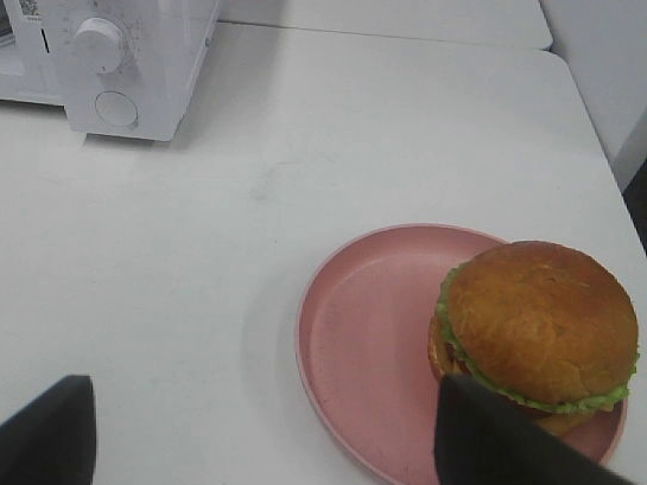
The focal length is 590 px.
the button near (118, 112) physical width:
3 centimetres.
closer: the button near (118, 112) or the pink plate near (366, 311):
The pink plate.
